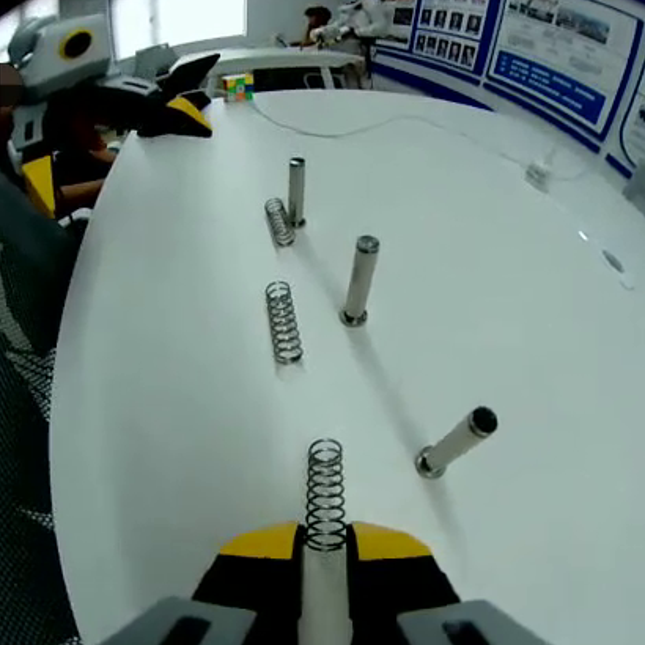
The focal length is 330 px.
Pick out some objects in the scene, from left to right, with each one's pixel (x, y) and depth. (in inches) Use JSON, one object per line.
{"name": "silver metal rod", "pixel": [294, 203], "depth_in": 9.1}
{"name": "silver metal rod", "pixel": [354, 313], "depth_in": 7.6}
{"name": "silver metal rod", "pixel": [482, 422], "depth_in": 4.3}

